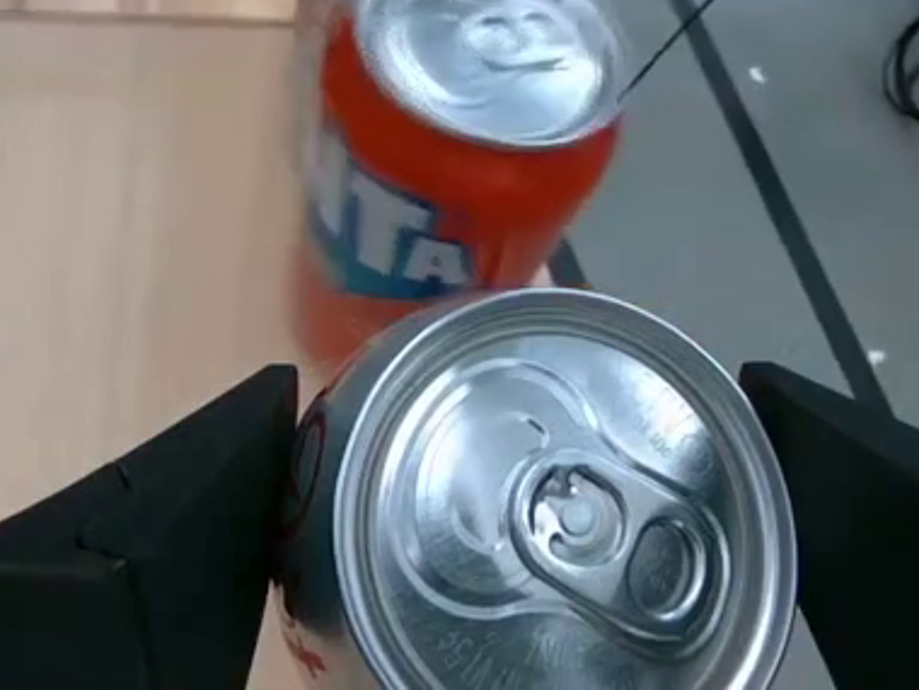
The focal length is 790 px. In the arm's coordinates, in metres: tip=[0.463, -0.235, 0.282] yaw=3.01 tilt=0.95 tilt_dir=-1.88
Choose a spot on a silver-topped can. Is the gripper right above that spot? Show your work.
Silver-topped can: pixel (533, 497)
Where the gripper would land: (533, 393)
Gap right in the picture ~ -0.007 m
Gap up in the picture ~ -0.019 m
Picture right, in the arm's axes = (cos(yaw), sin(yaw)) = (cos(3.01), sin(3.01)) = (-0.991, 0.131)
Picture up, in the arm's axes = (-sin(yaw), cos(yaw)) = (-0.131, -0.991)
Move = gap right * picture right + gap up * picture up = -0.007 * (-0.991, 0.131) + (-0.019) * (-0.131, -0.991) = (0.009, 0.018) m
Target = tip + move = (0.463, -0.235) + (0.009, 0.018) = (0.472, -0.217) m
Length of the move = sqrt(0.009**2 + 0.018**2) = 0.02012 m
Lined up (within 0.02 m)? 0.02012 >= 0.02, so no
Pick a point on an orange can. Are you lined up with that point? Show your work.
Orange can: pixel (463, 158)
Where the gripper would land: (533, 393)
Gap right in the picture ~ -0.006 m
Gap up in the picture ~ 0.054 m
Picture right, in the arm's axes = (cos(yaw), sin(yaw)) = (cos(3.01), sin(3.01)) = (-0.991, 0.131)
Picture up, in the arm's axes = (-sin(yaw), cos(yaw)) = (-0.131, -0.991)
Move = gap right * picture right + gap up * picture up = -0.006 * (-0.991, 0.131) + 0.054 * (-0.131, -0.991) = (-0.001, -0.054) m
Target = tip + move = (0.463, -0.235) + (-0.001, -0.054) = (0.462, -0.289) m
Length of the move = sqrt((-0.001)**2 + (-0.054)**2) = 0.054 m
Lined up (within 0.02 m)? 0.054 >= 0.02, so no
